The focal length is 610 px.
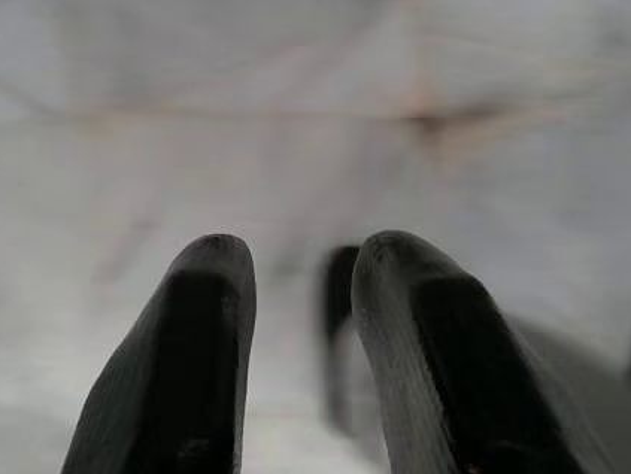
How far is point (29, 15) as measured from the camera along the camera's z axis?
70.3 centimetres

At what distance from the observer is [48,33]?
2.300ft

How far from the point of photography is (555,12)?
0.701 m

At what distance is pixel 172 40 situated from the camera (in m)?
0.701

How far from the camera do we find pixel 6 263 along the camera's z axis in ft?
2.229

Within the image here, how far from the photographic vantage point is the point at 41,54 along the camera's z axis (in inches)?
27.53

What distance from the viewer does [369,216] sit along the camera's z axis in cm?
64.6

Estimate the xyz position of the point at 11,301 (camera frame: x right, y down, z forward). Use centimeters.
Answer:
(-35.3, 7.6, 67.9)

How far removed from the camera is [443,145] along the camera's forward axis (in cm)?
66.3

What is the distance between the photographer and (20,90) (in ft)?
2.281

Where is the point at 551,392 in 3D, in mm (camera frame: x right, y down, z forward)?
(25, 16, 66)
